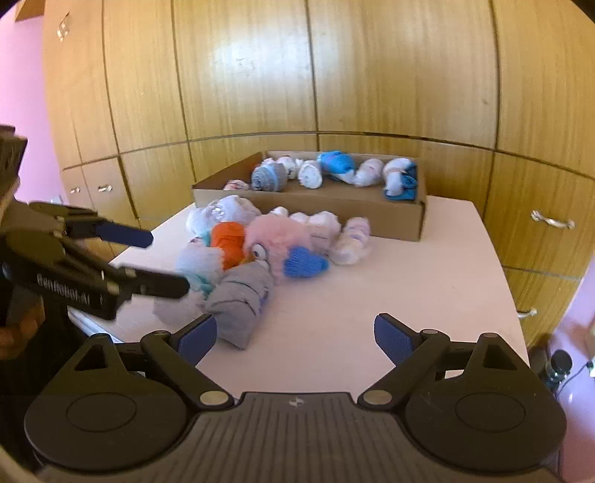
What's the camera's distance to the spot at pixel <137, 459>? 3.4 cm
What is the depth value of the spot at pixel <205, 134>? 55.0 cm
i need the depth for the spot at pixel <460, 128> 34.9 cm
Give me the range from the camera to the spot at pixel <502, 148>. 33.0 cm
